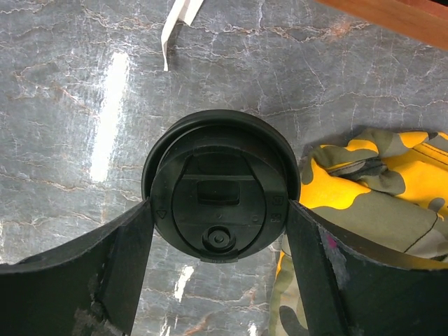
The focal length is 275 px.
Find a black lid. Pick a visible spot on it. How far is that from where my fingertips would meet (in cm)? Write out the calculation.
Where the fingertips would meet: at (219, 206), depth ≈ 14.9 cm
Black lid: at (221, 193), depth ≈ 13.5 cm
Forward = object depth - fingertip depth = 13.5 - 14.9 = -1.4 cm
Right of the fingertips ≈ 0.1 cm
Down from the fingertips ≈ -0.9 cm
Total distance = √(forward² + right² + down²) = √((-1.4)² + 0.1² + (-0.9)²) = 1.7 cm
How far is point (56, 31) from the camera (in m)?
0.212
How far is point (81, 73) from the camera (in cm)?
22.2
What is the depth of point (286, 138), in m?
0.236
